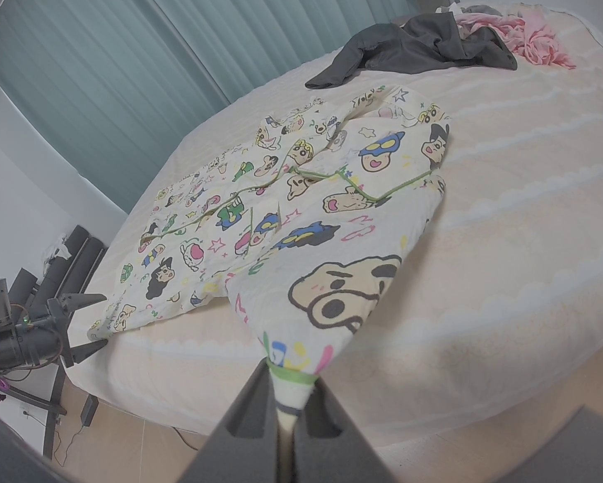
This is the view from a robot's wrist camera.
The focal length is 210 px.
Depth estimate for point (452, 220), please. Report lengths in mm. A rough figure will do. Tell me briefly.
Point (452, 220) has a depth from the camera of 156 mm.
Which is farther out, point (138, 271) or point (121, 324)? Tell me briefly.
Of point (138, 271) and point (121, 324), the one sitting further away is point (138, 271).
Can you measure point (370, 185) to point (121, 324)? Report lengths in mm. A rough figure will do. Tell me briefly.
A straight line from point (370, 185) to point (121, 324) would be 373 mm long.
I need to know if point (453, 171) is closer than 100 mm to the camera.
No
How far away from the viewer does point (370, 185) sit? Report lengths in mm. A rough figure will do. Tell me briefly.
From the viewpoint of this photo, point (370, 185) is 195 mm away.
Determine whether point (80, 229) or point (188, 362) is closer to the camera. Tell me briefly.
Looking at point (80, 229) and point (188, 362), what sits nearer the lens is point (188, 362).
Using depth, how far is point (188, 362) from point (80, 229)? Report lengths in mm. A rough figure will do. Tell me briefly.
Point (188, 362) and point (80, 229) are 2263 mm apart.
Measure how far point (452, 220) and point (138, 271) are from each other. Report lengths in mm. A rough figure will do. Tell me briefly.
The actual distance between point (452, 220) and point (138, 271) is close to 466 mm.
